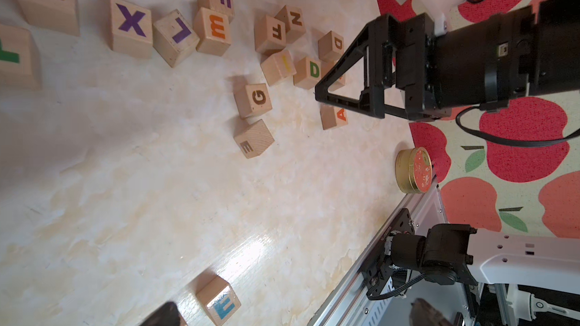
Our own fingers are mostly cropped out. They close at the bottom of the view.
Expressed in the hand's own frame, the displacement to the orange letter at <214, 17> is 78 millimetres to the left, 123 millimetres up and 220 millimetres forward.
